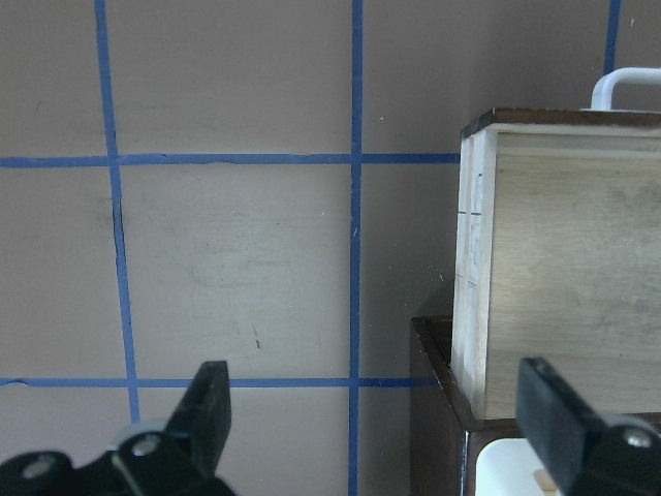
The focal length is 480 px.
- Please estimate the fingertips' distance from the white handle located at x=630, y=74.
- 29.1 centimetres.
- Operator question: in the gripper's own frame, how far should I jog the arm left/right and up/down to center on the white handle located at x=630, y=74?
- Right 18.0 centimetres / up 11.7 centimetres.
